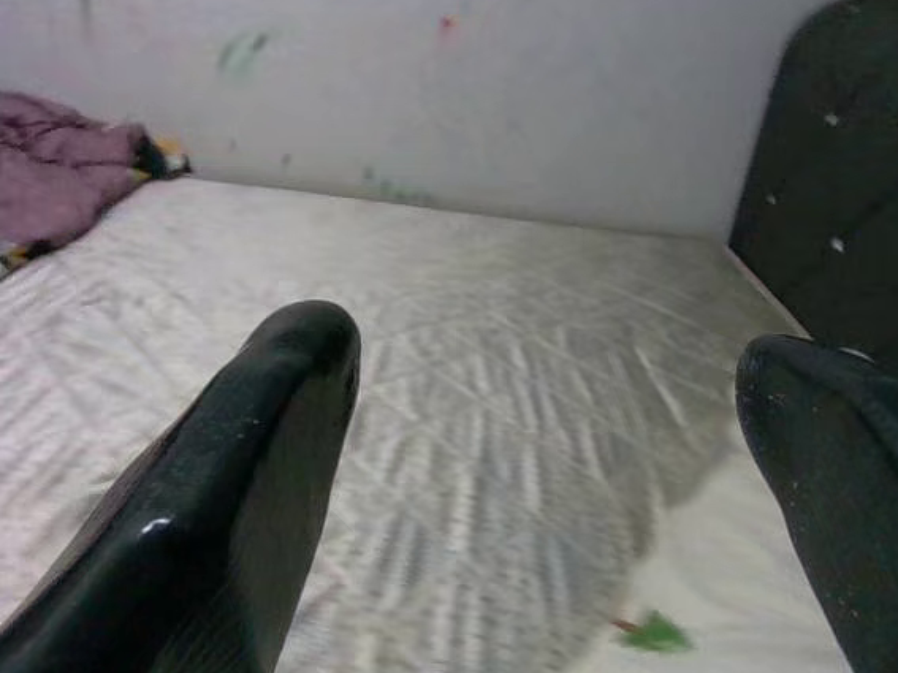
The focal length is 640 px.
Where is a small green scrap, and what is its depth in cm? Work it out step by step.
Pixel: (656, 634)
Endpoints: (623, 626), (687, 636)
Span in pixels = √((687 − 623)² + (636 − 626)²) = 65 px
Real span ≈ 4.2 cm
Distance from the camera = focal length × real span ÷ span in pixels = 640 × 4.2 ÷ 65 = 41.4 cm
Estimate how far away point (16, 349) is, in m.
0.784
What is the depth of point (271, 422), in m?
0.068
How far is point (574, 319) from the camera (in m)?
1.050
